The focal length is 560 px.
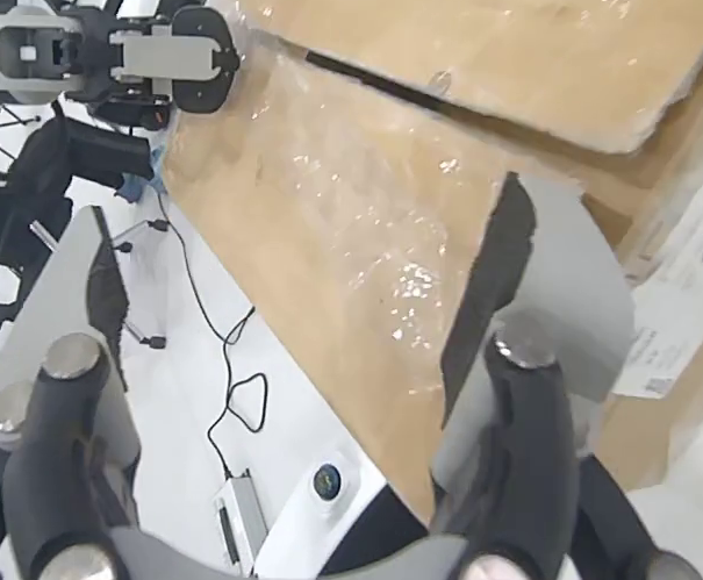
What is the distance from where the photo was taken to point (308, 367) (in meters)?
0.229

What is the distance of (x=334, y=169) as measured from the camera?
224 mm

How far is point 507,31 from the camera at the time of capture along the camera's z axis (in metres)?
0.164

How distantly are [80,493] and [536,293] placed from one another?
0.236 feet

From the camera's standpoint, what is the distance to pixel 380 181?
0.655 ft

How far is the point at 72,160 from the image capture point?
1.798 m

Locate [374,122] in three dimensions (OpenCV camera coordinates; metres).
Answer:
(0.008, -0.062, 0.205)

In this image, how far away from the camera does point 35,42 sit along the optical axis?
254 mm

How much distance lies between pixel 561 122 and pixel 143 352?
6.880 ft

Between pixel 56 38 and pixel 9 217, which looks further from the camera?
pixel 9 217

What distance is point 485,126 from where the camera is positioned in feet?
0.573

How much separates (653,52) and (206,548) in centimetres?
173.9

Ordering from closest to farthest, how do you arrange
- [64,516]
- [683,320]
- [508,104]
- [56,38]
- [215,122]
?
[64,516] < [508,104] < [683,320] < [56,38] < [215,122]

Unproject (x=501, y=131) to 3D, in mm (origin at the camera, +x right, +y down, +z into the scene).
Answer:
(45, -48, 169)

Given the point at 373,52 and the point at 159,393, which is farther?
the point at 159,393

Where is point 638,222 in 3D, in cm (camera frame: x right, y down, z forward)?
(7.3, -1.7, 14.7)

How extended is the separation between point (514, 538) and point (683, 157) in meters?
0.114

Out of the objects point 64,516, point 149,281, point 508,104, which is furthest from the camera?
point 149,281

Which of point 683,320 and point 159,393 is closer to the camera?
point 683,320

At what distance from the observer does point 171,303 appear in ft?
6.421

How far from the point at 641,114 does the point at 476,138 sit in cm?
5.0

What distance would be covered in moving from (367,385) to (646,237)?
0.099 m

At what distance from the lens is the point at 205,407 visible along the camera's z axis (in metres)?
1.709
